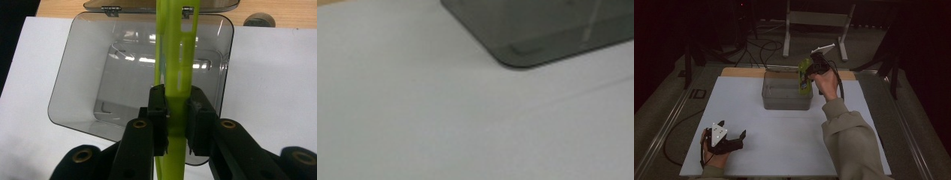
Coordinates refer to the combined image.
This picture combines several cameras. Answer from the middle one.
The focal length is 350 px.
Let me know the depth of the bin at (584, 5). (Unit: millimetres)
That's 265 millimetres.

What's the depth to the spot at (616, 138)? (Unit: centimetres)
It's 21.8 centimetres away.

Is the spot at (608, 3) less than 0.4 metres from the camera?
Yes.

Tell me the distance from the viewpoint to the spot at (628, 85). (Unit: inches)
Looks like 10.3 inches.

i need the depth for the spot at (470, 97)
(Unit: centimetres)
The camera is 25.1 centimetres from the spot at (470, 97).

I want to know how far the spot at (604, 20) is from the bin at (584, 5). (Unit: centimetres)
Straight line: 2.6 centimetres.

